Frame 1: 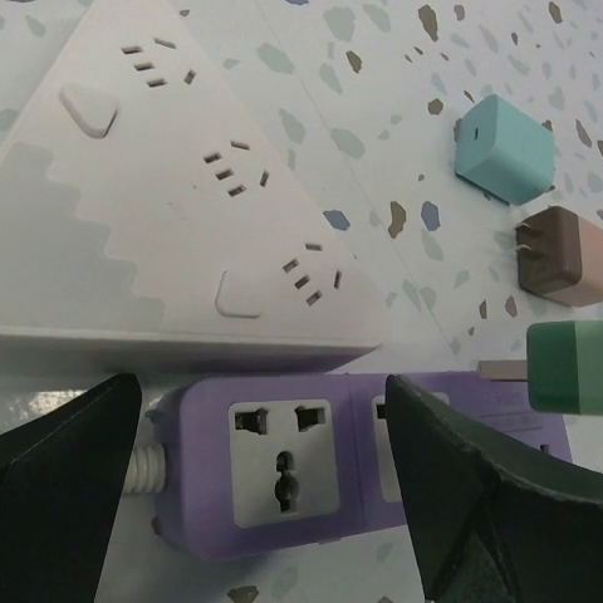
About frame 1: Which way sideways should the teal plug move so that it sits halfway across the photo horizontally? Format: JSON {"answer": "left"}
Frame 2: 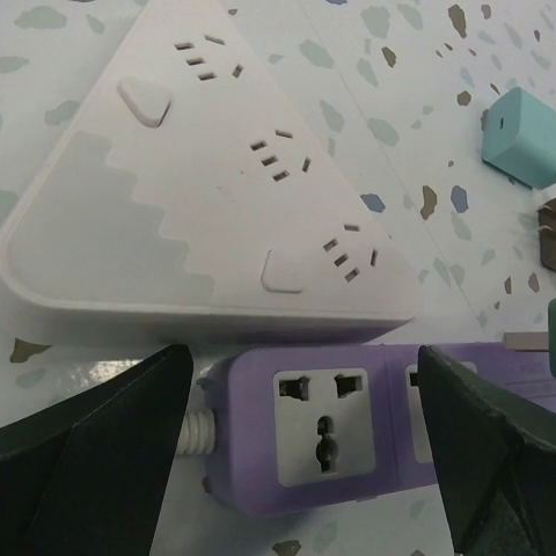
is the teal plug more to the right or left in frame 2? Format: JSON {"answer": "right"}
